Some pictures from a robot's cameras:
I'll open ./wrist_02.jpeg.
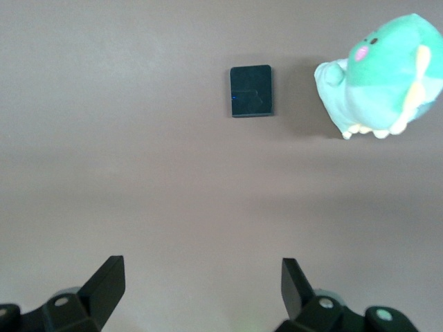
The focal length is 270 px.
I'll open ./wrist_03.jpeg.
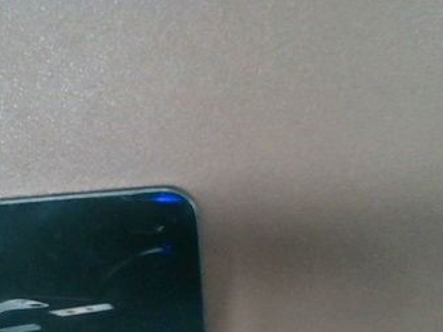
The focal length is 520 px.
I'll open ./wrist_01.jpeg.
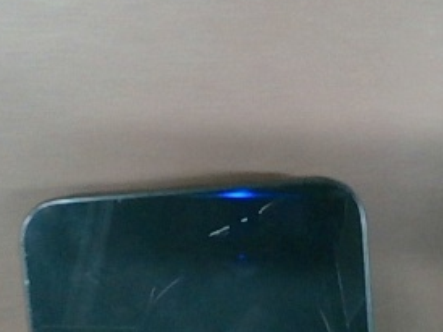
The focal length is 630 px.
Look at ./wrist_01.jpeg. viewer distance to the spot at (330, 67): 6.2 inches
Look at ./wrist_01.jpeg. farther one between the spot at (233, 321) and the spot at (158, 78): the spot at (158, 78)
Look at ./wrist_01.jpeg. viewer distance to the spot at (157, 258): 5.3 inches
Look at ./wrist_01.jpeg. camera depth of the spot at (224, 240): 5.3 inches
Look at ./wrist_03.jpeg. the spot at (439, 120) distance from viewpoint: 6.2 inches
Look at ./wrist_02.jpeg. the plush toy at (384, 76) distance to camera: 11.7 inches
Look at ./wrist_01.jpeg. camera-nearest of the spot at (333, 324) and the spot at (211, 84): the spot at (333, 324)
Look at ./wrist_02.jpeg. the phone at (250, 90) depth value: 18.3 inches
